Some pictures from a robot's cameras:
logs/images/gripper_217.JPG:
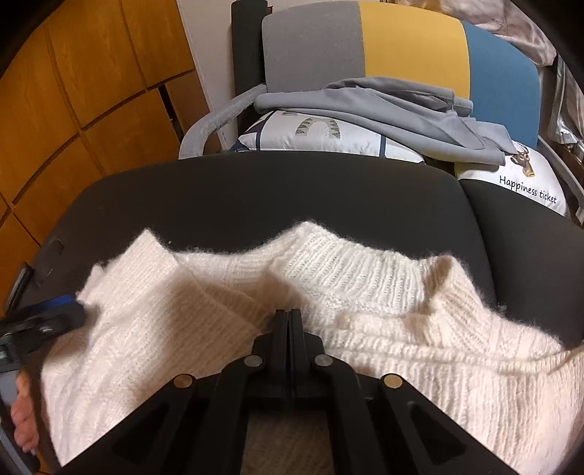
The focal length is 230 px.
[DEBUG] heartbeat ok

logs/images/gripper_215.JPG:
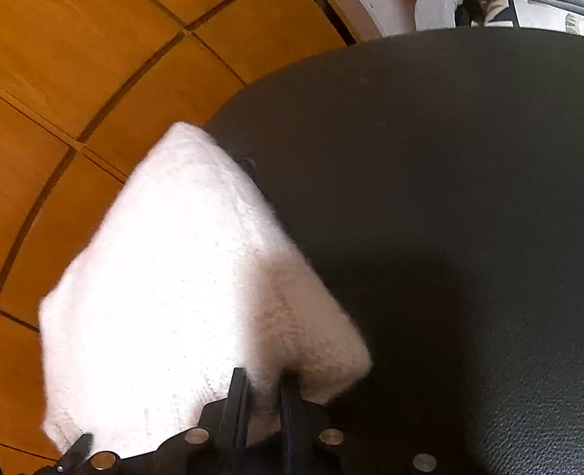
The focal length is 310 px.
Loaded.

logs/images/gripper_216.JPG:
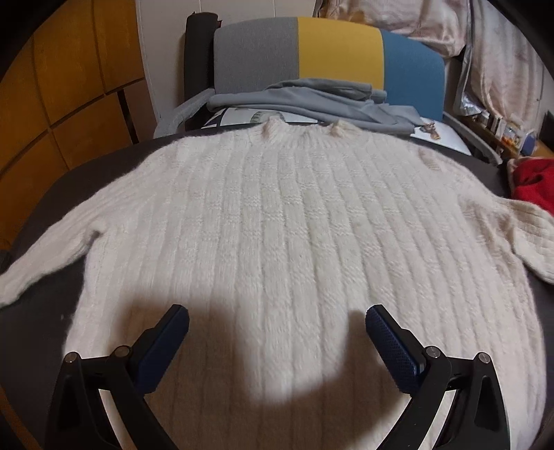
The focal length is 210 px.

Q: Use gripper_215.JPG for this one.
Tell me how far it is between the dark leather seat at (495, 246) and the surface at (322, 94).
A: 23.7 cm
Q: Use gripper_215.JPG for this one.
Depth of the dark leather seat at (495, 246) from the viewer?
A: 11.0 cm
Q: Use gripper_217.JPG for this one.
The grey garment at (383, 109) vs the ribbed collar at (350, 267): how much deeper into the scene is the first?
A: 30.9 cm
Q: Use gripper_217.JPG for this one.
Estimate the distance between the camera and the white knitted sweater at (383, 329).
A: 11.0 cm
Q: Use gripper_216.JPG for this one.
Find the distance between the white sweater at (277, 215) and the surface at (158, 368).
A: 13.7 cm
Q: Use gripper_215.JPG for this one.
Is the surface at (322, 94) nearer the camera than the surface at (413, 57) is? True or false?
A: false
